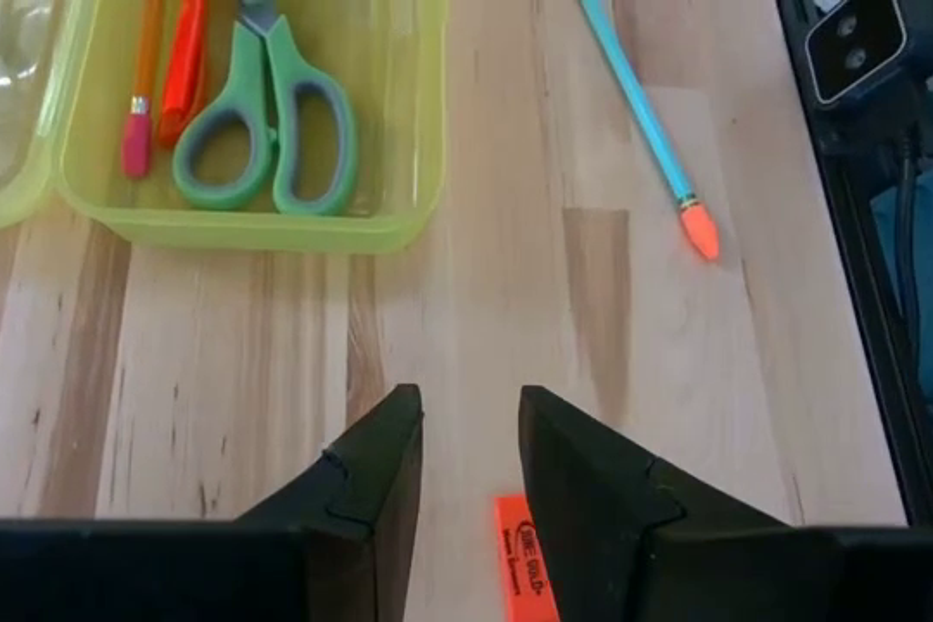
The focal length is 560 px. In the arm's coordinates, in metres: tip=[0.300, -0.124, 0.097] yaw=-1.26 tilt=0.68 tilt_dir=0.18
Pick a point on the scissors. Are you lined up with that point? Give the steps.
Scissors: at (261, 35)
Where the gripper would land if it went straight down: (425, 461)
Offset right in the picture ≈ -0.077 m
Offset up in the picture ≈ 0.191 m
Picture right, in the arm's axes = (cos(yaw), sin(yaw)) = (cos(-1.26), sin(-1.26)) = (0.306, -0.952)
Picture up, in the arm's axes = (-sin(yaw), cos(yaw)) = (0.952, 0.306)
Move = offset right * picture right + offset up * picture up = -0.077 * (0.306, -0.952) + 0.191 * (0.952, 0.306) = (0.158, 0.132) m
Target = tip + move = (0.300, -0.124) + (0.158, 0.132) = (0.458, 0.008) m
Length of the move = sqrt(0.158^2 + 0.132^2) = 0.206 m
Lined up (within 0.02 m)? 0.206 >= 0.02, so no
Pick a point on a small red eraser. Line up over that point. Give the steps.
Small red eraser: at (526, 595)
Where the gripper would land if it went straight down: (425, 461)
Offset right in the picture ≈ 0.037 m
Offset up in the picture ≈ -0.049 m
Picture right, in the arm's axes = (cos(yaw), sin(yaw)) = (cos(-1.26), sin(-1.26)) = (0.306, -0.952)
Picture up, in the arm's axes = (-sin(yaw), cos(yaw)) = (0.952, 0.306)
Move = offset right * picture right + offset up * picture up = 0.037 * (0.306, -0.952) + (-0.049) * (0.952, 0.306) = (-0.035, -0.050) m
Target = tip + move = (0.300, -0.124) + (-0.035, -0.050) = (0.265, -0.174) m
Length of the move = sqrt((-0.035)^2 + (-0.050)^2) = 0.061 m
Lined up already (within 0.02 m)? 0.061 >= 0.02, so no
